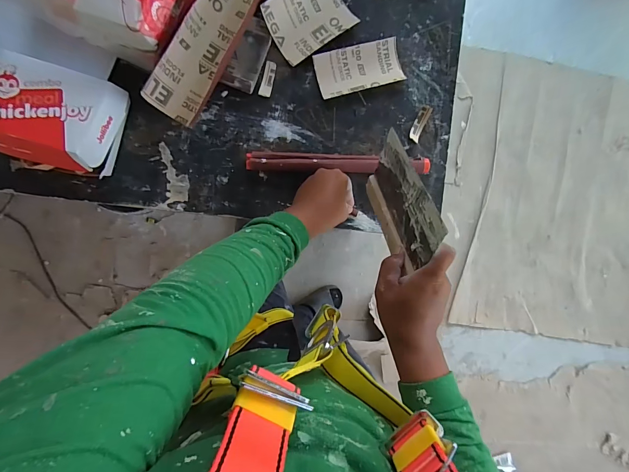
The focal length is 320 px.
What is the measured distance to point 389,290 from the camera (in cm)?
37.4

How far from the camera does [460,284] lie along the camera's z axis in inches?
55.78

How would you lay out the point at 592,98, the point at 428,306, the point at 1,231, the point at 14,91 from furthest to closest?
the point at 592,98 > the point at 1,231 > the point at 14,91 > the point at 428,306

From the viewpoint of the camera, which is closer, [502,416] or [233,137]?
[233,137]

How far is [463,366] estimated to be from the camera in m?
1.427

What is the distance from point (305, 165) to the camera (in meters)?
0.554

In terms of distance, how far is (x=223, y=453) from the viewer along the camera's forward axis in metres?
0.197

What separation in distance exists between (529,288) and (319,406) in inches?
59.08

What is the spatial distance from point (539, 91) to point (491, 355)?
1.214m

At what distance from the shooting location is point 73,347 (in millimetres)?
216

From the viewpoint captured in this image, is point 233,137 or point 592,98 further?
point 592,98

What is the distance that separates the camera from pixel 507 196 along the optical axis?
1.422 meters

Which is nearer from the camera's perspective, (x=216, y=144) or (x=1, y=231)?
(x=216, y=144)

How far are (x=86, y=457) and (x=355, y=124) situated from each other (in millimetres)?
562

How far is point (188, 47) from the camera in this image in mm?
527

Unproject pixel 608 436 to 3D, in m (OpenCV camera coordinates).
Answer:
(1.386, 0.945, 1.465)

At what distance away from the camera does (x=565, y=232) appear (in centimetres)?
144.8

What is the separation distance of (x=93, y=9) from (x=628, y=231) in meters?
2.047

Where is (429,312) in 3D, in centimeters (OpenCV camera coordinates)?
(13.1, 8.7, 36.2)

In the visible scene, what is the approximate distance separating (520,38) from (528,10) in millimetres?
133

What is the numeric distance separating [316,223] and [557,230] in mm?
1468

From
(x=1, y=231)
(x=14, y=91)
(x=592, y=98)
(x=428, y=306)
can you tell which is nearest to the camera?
(x=428, y=306)

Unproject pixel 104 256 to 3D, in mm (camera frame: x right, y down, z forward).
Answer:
(-824, 84, 1308)
